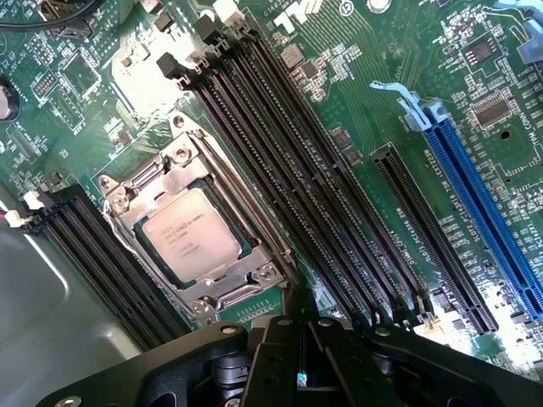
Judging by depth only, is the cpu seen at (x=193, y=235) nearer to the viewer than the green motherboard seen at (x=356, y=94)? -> no
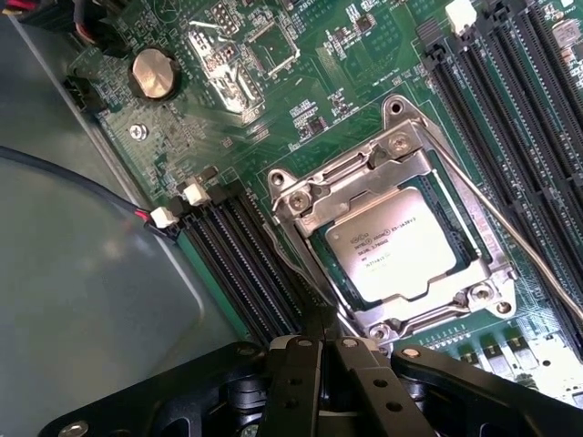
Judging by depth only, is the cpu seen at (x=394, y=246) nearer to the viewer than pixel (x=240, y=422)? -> no
